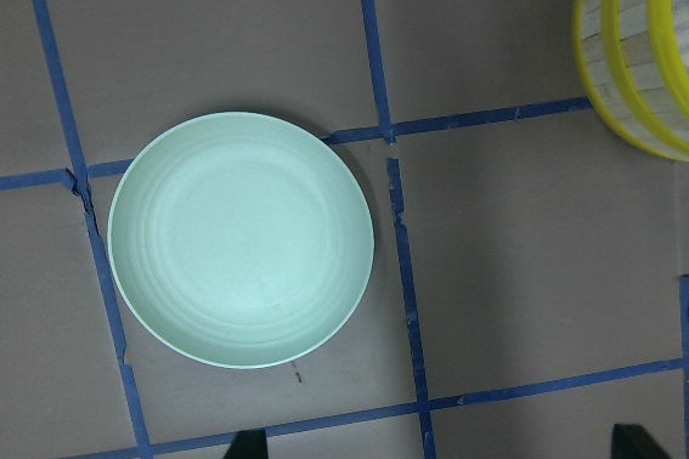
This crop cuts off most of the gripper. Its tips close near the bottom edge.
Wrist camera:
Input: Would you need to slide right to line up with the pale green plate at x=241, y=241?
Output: No.
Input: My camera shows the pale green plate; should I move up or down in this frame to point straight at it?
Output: up
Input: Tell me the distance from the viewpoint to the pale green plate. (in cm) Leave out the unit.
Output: 45.6
